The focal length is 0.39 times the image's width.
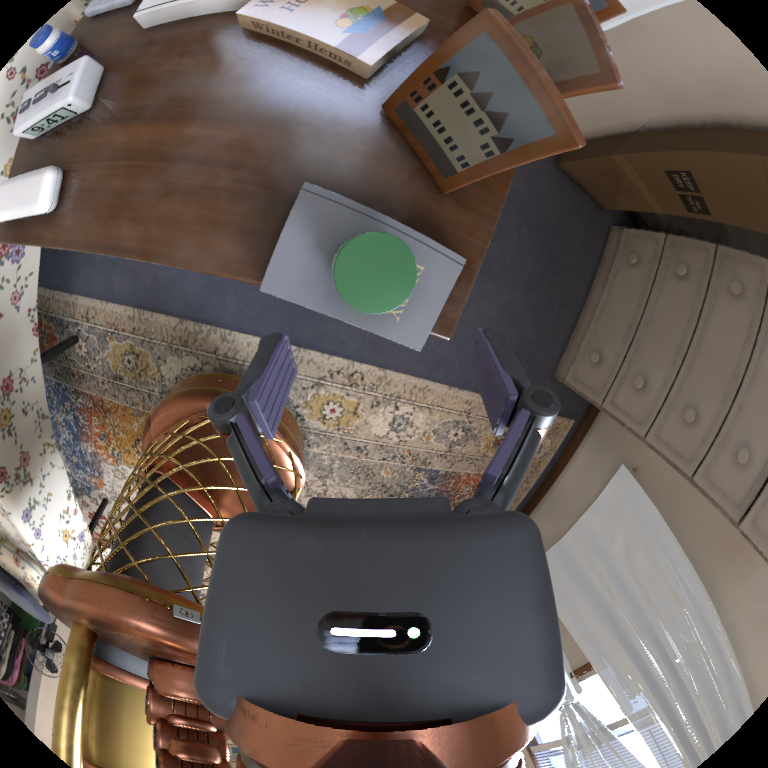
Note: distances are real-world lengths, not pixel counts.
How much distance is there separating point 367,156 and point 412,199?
0.065m

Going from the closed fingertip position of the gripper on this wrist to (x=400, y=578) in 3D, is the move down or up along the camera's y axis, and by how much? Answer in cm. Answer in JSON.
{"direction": "down", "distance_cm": 4.8}

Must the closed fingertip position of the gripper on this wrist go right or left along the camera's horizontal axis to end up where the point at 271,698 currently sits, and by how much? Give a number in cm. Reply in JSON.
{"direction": "left", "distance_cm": 1.8}

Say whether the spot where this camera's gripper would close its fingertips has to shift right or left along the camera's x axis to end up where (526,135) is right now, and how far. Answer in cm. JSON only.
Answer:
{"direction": "right", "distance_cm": 10.4}

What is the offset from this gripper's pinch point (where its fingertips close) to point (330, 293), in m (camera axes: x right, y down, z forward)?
(-0.049, -0.071, 0.132)

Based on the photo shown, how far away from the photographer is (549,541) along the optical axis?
1.300 m

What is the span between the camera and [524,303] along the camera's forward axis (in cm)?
96.7

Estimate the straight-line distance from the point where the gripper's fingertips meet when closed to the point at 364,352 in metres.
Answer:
0.799

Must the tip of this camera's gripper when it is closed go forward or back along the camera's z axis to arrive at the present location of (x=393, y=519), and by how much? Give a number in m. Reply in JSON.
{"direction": "back", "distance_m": 0.079}

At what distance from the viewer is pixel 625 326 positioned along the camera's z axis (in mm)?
803

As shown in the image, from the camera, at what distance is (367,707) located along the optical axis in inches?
1.06

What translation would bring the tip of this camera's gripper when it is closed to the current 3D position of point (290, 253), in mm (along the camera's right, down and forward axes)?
(-84, -104, 107)

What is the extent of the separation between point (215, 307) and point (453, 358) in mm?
785

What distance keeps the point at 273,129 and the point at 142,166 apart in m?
0.150

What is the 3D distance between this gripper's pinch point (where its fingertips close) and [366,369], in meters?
0.814

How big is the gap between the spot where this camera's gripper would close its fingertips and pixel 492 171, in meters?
0.201

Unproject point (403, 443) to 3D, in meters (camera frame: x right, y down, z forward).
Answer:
(0.074, 0.225, 1.110)

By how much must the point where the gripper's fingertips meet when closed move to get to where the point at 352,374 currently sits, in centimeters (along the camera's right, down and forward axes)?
(-9.9, -1.7, 80.9)

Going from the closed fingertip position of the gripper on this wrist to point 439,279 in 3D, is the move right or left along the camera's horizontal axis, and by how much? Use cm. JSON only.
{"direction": "right", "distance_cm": 5.6}

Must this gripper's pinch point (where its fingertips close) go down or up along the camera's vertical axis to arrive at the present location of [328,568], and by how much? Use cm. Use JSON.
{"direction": "down", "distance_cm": 4.7}
